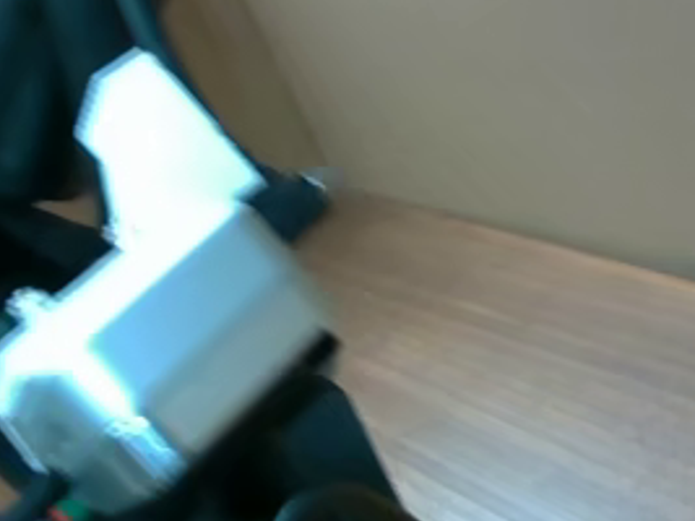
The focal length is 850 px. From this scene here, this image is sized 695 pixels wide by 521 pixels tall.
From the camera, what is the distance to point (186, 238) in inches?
4.72

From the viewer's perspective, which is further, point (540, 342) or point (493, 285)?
point (493, 285)

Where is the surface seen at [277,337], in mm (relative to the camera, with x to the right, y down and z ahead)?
(-10, 11, 122)

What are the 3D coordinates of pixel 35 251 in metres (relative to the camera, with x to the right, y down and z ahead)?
(-0.077, -0.002, 0.203)

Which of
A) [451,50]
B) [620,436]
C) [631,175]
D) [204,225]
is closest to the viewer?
[204,225]

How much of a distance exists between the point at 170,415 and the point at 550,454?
50.2cm

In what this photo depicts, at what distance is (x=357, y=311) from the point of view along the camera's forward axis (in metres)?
0.824

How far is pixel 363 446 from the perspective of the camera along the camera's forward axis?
180mm

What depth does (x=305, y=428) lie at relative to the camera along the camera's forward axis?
17.4cm

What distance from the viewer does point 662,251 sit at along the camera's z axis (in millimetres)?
675

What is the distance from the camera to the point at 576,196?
71.7 centimetres

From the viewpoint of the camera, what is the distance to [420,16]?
2.415 ft

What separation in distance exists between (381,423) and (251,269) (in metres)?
0.572

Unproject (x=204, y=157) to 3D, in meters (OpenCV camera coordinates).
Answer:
(-0.022, -0.016, 0.132)

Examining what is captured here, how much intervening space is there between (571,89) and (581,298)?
164 mm

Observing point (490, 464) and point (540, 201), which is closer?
point (490, 464)

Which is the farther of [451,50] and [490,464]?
[451,50]

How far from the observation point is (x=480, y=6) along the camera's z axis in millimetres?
669

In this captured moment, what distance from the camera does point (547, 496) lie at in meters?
0.547

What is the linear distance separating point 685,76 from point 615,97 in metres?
0.063

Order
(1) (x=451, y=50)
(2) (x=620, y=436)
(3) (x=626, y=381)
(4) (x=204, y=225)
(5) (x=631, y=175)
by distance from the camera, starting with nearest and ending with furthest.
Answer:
(4) (x=204, y=225) → (2) (x=620, y=436) → (3) (x=626, y=381) → (5) (x=631, y=175) → (1) (x=451, y=50)

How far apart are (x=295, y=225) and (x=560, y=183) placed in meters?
0.622

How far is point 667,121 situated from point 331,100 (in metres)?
0.427
